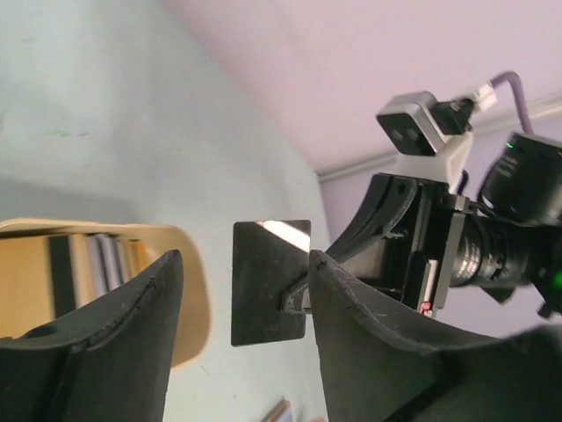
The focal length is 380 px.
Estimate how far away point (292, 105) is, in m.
0.70
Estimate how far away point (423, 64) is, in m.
0.65
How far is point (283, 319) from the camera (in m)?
0.26
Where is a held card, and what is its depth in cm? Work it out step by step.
Position in the image: (265, 281)
Edge pixels: (269, 342), (271, 220)
Apparent size = sqrt((271 - 269)**2 + (342 - 220)**2) = 122 px
Physical size ~ 8.2 cm
Distance = focal length * physical size / apparent size = 380 * 8.2 / 122 = 25.5 cm
